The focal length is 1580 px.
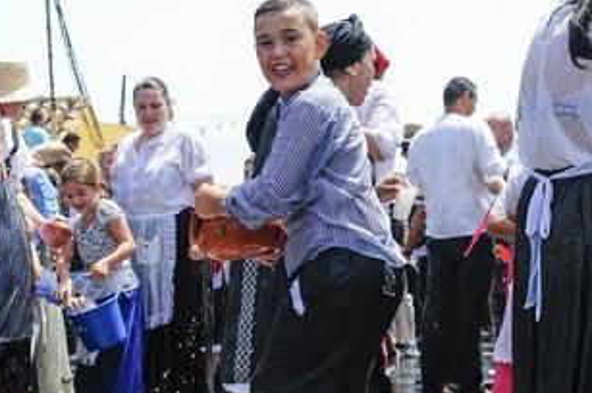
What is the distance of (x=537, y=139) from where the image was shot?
15.5 feet

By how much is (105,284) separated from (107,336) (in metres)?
0.33

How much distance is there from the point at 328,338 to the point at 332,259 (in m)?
0.24

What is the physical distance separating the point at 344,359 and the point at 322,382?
10 cm

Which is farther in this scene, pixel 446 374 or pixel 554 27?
pixel 446 374

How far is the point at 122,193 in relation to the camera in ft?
31.4

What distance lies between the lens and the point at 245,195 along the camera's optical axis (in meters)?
4.79

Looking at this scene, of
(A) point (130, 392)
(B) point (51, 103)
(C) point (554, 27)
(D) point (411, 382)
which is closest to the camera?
(C) point (554, 27)

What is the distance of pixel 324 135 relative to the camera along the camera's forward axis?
15.9ft

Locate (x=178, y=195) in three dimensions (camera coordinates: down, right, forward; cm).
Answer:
(-1, -71, 949)

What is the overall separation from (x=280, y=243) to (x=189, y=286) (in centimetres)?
475

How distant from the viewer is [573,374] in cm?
464

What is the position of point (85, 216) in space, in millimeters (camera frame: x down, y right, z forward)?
(114, -1174, 8773)

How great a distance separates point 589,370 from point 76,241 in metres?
4.64

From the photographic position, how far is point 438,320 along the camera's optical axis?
959 centimetres

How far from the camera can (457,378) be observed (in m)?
9.67

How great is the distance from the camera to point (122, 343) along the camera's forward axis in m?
8.79

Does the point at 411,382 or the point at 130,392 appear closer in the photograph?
the point at 130,392

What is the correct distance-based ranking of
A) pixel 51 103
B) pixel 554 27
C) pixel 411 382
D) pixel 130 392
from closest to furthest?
pixel 554 27 < pixel 130 392 < pixel 411 382 < pixel 51 103

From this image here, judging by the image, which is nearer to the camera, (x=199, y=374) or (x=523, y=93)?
(x=523, y=93)

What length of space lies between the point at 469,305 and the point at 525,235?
4.96 meters

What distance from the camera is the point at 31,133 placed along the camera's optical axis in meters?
12.2

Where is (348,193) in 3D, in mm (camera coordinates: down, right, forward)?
(-9, 160, 4855)
